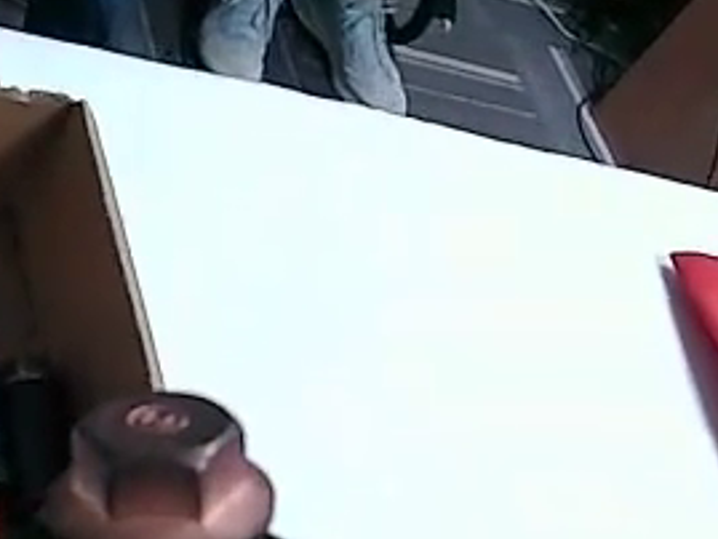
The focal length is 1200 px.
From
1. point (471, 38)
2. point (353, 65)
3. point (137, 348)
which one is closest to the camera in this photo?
point (137, 348)

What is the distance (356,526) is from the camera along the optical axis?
1.214ft

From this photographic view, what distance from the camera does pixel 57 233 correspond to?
343mm

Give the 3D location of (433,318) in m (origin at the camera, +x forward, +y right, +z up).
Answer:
(0.453, 0.028, -0.018)

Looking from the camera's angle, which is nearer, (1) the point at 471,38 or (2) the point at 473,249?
(2) the point at 473,249

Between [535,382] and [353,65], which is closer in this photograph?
[535,382]

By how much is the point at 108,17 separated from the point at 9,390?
3.441 feet

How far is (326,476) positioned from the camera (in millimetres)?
377

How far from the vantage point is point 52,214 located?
1.139ft

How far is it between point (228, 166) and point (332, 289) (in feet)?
0.20

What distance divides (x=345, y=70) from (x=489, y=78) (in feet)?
1.44

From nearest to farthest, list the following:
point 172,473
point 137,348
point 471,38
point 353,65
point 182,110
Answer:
point 172,473 → point 137,348 → point 182,110 → point 353,65 → point 471,38

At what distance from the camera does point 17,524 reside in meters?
0.30

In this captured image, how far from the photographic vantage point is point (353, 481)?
38.1cm

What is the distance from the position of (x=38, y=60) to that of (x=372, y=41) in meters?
1.46

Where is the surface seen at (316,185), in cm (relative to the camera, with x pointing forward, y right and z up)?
(46.7, -1.7, 3.2)

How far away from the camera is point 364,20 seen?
1.84 metres

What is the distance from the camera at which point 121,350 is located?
0.31m

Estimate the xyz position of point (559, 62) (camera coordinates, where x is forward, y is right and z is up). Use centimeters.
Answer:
(241.3, 38.0, 39.6)

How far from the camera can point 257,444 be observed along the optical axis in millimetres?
371

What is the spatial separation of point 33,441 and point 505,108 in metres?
1.95
